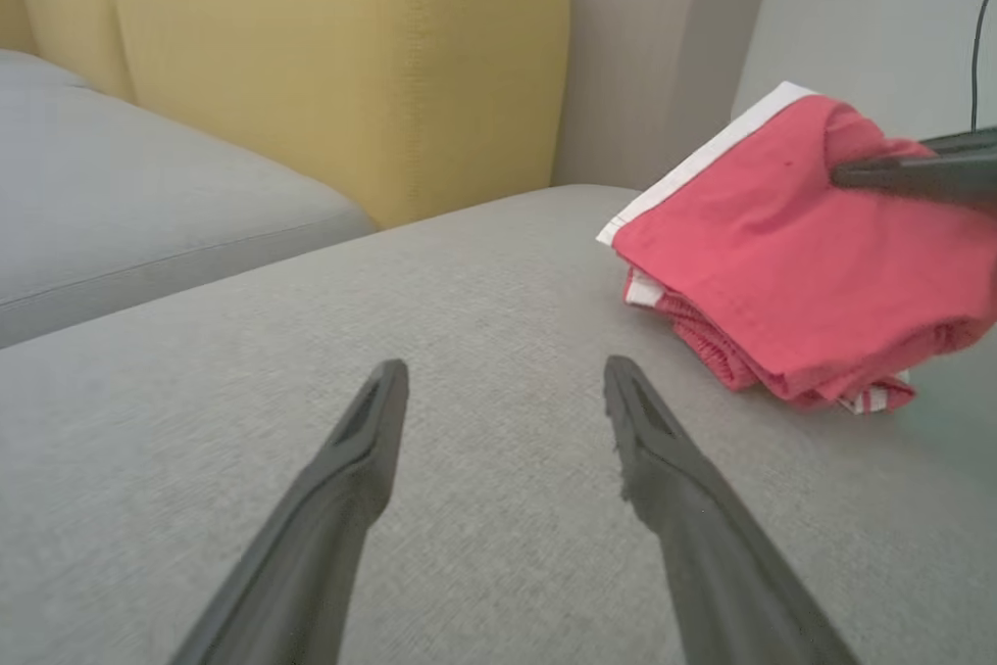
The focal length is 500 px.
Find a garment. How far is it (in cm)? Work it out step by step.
Pixel: (818, 279)
Edges: (721, 132), (910, 367)
Span in the image = √((910 − 721)² + (367 − 132)²) = 302 px
Actual span ≈ 15.7 cm
Distance = focal length × actual span ÷ span in the image = 500 × 15.7 ÷ 302 = 26.0 cm
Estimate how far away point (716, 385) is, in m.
0.28
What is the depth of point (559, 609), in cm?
16.2
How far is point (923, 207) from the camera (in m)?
0.23
